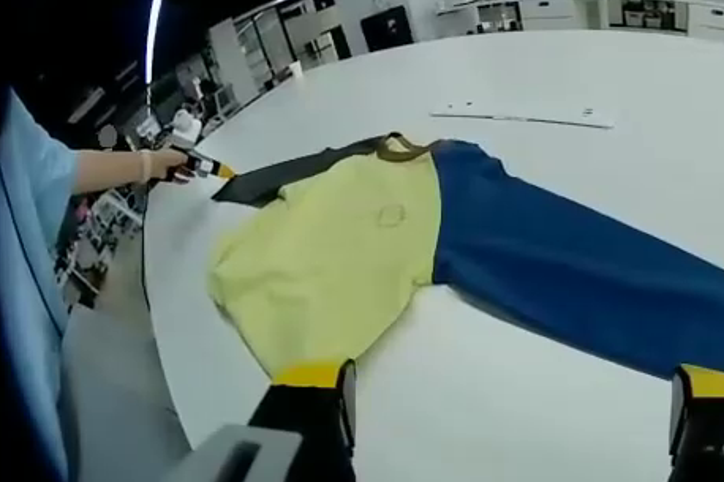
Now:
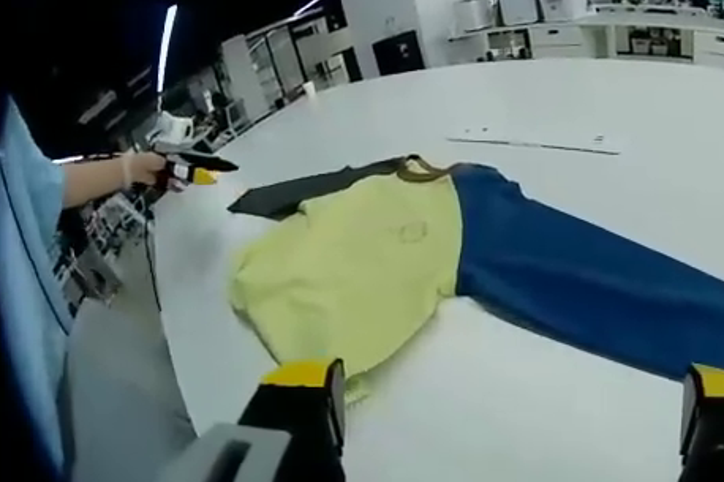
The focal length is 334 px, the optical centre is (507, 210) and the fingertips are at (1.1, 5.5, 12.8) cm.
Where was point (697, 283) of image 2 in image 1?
[692, 271]
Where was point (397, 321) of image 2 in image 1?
[374, 313]
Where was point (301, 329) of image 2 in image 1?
[279, 323]
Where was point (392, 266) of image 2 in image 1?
[368, 253]
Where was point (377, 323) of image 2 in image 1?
[352, 315]
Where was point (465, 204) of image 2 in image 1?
[445, 184]
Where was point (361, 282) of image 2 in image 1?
[337, 271]
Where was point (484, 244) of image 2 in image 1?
[463, 227]
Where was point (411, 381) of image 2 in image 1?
[391, 374]
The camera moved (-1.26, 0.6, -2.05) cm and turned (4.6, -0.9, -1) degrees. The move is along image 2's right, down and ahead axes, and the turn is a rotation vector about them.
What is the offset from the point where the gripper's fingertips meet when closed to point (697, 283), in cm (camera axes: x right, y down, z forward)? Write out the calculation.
Match in image 1: (692, 271)
Lens distortion: too large to triangulate
Depth: about 23.3 cm
Right of the camera: about 15.3 cm
Down from the camera: about 5.9 cm
From the fingertips = (right, down, depth) - fingertips = (15.3, 5.9, 23.3) - (1.1, 5.5, 12.8) = (14.2, 0.4, 10.5) cm
If I closed now, would that point be between the fingertips? no
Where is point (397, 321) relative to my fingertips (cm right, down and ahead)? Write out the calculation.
Match in image 1: (374, 313)
Lens distortion: too large to triangulate
Depth: about 24.5 cm
Right of the camera: about -8.8 cm
Down from the camera: about 8.9 cm
From the fingertips = (right, down, depth) - fingertips = (-8.8, 8.9, 24.5) - (1.1, 5.5, 12.8) = (-9.9, 3.4, 11.7) cm
If I closed now, would that point be between the fingertips? no
